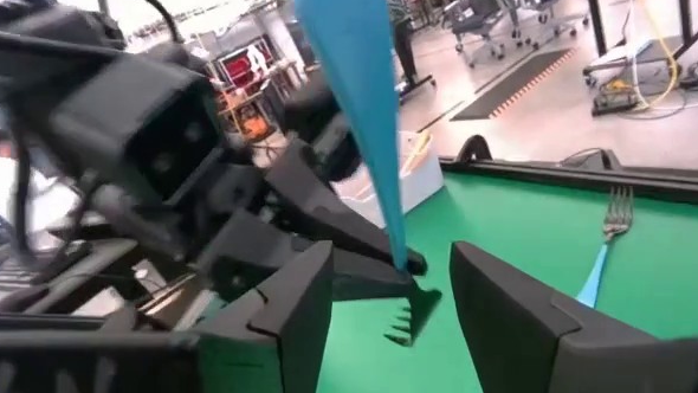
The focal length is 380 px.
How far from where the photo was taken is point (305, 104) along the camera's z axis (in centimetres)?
20.7

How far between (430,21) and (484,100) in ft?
7.862

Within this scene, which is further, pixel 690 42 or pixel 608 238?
pixel 690 42

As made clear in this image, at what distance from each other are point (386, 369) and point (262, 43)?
4.879 metres

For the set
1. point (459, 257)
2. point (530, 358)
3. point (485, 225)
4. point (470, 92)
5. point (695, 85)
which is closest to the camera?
point (530, 358)

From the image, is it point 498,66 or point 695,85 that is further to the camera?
point 498,66

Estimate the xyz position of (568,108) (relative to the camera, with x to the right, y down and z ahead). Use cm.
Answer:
(157.2, -63.2, 269.4)

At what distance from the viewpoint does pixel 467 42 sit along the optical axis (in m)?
5.380

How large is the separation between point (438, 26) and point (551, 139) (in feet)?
11.910

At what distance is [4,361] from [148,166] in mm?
137

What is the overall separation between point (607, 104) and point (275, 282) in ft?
9.730

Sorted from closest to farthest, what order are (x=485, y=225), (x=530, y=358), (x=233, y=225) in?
(x=530, y=358), (x=233, y=225), (x=485, y=225)

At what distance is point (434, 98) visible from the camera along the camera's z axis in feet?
14.548

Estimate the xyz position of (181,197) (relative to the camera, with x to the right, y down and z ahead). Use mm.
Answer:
(-76, 0, 176)

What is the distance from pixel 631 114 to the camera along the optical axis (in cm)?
224.1

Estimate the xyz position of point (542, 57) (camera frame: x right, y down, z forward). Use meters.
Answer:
(2.046, -1.471, 3.979)

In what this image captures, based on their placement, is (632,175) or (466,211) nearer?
(632,175)

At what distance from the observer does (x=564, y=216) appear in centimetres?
42.9

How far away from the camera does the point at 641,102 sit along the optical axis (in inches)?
89.79

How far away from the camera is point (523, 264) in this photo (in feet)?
1.291

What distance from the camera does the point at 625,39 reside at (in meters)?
2.963

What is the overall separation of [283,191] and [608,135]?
8.267 ft

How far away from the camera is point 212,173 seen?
0.606 feet
